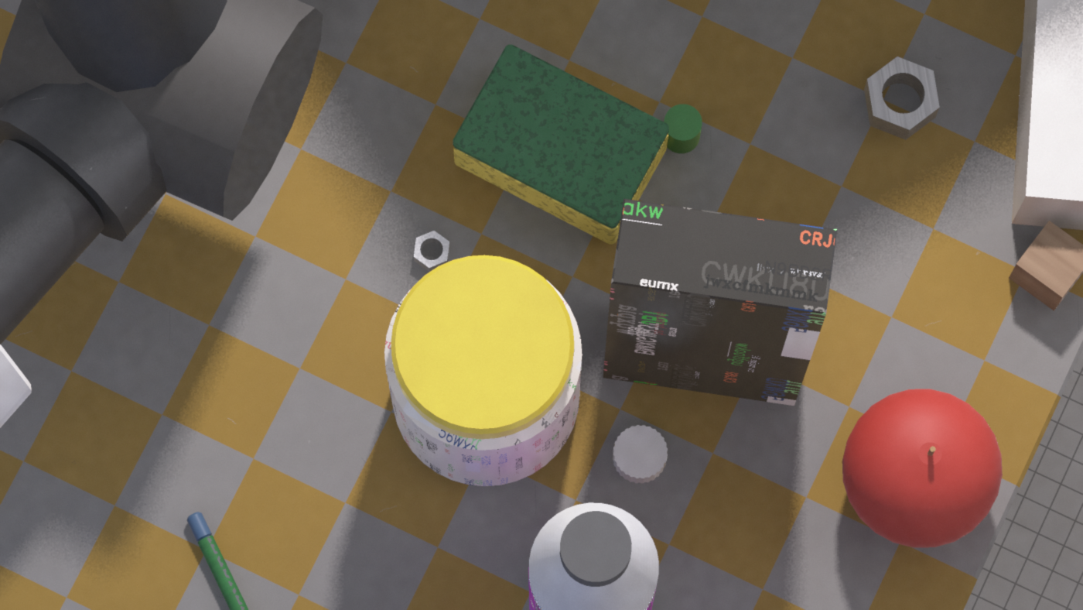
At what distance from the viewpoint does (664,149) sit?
1.617 metres

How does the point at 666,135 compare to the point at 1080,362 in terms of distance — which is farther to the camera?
the point at 1080,362

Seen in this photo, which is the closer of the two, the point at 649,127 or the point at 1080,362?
the point at 649,127

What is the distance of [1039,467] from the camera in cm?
221.9

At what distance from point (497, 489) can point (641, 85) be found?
0.210 m

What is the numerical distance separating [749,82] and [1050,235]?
0.164 meters

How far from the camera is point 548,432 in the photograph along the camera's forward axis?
152.0 centimetres

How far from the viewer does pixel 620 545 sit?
1412 millimetres

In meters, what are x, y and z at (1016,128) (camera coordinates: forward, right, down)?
(1.634, 0.229, -0.085)

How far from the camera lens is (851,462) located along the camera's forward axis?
5.071 ft

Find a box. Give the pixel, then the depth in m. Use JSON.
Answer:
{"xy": [716, 301], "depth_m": 1.430}

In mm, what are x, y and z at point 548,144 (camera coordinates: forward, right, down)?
(1594, 3, -76)

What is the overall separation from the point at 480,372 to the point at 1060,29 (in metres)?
0.332

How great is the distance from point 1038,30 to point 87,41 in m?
0.454

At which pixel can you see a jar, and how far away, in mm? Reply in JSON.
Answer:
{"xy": [484, 370], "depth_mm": 1491}

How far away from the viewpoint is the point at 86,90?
1.470 meters

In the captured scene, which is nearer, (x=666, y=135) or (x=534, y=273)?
(x=534, y=273)

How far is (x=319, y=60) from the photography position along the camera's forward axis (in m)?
1.641

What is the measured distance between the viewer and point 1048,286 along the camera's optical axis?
5.207 ft
